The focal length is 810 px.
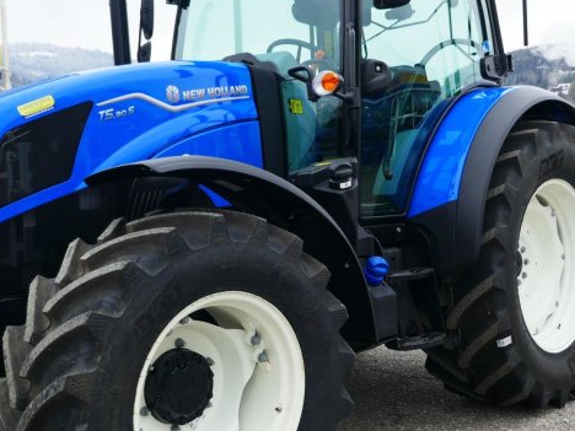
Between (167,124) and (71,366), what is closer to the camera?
(71,366)

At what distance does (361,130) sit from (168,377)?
149 centimetres

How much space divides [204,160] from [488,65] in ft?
7.54

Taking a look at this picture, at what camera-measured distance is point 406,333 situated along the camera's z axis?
3.54 meters

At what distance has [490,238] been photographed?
3516 millimetres

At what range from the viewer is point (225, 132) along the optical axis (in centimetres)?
308

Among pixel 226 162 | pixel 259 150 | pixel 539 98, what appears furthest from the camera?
pixel 539 98

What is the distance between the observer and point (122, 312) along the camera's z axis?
2197mm

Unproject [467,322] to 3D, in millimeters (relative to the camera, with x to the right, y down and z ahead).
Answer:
(793, 471, 3559)

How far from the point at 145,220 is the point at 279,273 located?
0.45 meters

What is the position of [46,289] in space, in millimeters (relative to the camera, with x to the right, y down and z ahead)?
(-689, 210, 2326)

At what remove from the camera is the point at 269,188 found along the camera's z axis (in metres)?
2.69

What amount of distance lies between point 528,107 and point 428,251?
2.97 feet

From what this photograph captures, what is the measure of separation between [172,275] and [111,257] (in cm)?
18

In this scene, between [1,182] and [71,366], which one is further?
[1,182]

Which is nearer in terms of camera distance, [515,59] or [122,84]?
[122,84]

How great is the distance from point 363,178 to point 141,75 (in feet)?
3.63

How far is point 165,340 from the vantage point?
2.51 metres

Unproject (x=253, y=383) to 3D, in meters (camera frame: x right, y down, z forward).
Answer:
(-0.11, 0.56, 2.71)

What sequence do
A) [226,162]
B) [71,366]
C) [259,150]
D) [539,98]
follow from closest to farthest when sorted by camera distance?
[71,366] < [226,162] < [259,150] < [539,98]

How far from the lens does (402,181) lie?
3.68 meters

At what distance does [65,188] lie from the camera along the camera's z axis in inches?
108

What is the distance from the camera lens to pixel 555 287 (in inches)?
165
